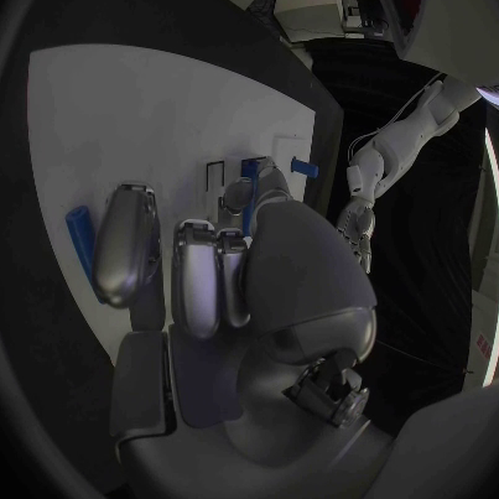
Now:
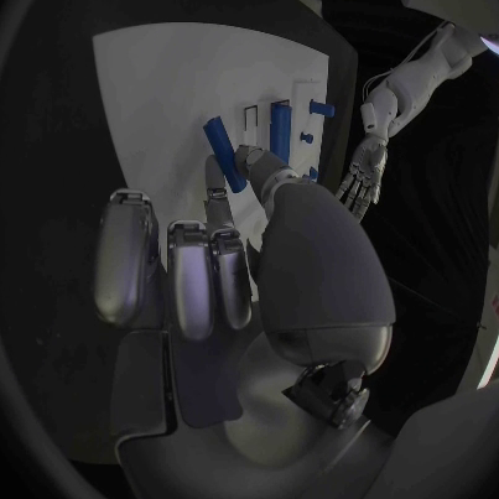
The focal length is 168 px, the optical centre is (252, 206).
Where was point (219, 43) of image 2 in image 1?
[185, 79]
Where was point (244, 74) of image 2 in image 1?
[213, 121]
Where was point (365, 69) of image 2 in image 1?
[350, 130]
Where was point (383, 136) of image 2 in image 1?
[369, 199]
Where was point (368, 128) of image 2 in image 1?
[354, 191]
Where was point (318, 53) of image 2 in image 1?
[304, 108]
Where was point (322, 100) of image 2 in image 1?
[305, 159]
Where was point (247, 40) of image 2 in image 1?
[221, 80]
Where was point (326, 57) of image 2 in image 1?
[312, 113]
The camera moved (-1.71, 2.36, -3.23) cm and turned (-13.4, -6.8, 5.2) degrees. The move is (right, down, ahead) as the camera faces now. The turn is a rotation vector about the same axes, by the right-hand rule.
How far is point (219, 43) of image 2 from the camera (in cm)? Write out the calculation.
Same point in image 1: (185, 79)
Lens distortion: too large to triangulate
Depth by eye ≈ 12.8 cm
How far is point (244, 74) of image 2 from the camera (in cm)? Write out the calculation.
Same point in image 1: (213, 121)
Lens distortion: too large to triangulate
Depth by eye ≈ 16.0 cm
